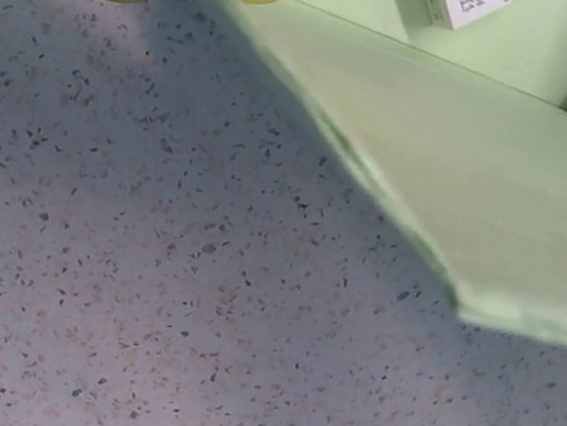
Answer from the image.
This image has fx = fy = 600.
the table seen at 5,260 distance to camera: 21 centimetres
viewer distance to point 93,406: 24 centimetres
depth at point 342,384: 27 centimetres
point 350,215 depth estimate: 24 centimetres
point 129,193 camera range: 21 centimetres
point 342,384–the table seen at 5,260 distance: 15 centimetres
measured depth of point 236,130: 21 centimetres
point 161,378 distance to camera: 25 centimetres
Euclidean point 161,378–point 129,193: 8 centimetres
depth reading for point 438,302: 26 centimetres
